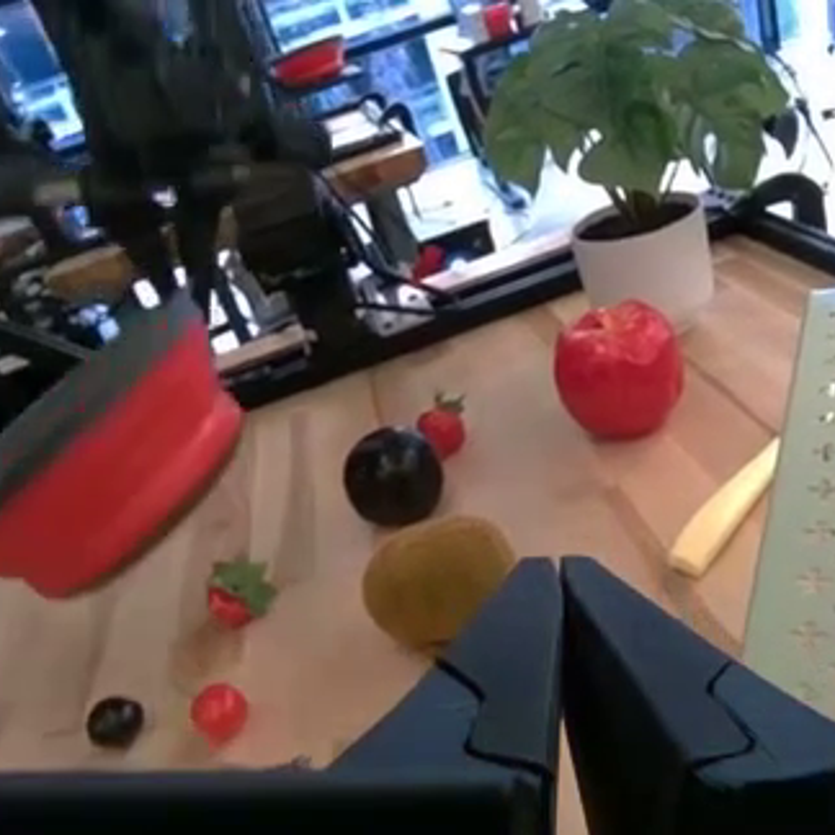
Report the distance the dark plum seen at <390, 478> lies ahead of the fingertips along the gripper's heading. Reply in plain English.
The gripper's remaining advance to be level with the dark plum seen at <390, 478> is 34.7 centimeters.
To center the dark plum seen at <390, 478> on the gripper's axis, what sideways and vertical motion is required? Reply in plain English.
To line the gripper up with the dark plum seen at <390, 478> in its own frame, it should move 6.9 centimeters to the left and 12.3 centimeters down.
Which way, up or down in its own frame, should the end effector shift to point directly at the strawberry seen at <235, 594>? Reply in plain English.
In the gripper frame, pointing straight at the strawberry seen at <235, 594> requires the gripper to move down.
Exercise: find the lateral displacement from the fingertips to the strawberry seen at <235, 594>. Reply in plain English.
Relative to the jaws, the side-to-side position of the strawberry seen at <235, 594> is 14.7 centimeters to the left.
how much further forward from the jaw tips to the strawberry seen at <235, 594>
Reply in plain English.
The approach depth from the fingertips to the strawberry seen at <235, 594> is about 29.5 centimeters.
